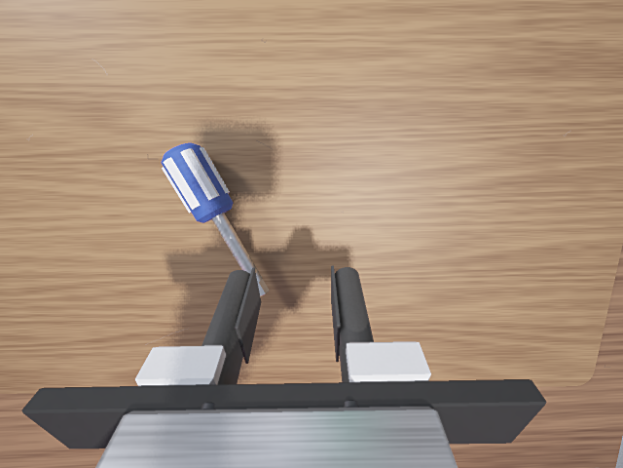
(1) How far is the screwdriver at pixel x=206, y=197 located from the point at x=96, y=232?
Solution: 99 millimetres
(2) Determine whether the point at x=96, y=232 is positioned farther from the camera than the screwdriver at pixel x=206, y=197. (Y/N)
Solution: Y
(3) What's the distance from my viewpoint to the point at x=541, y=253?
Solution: 197 millimetres
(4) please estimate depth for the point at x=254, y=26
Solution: 167 millimetres
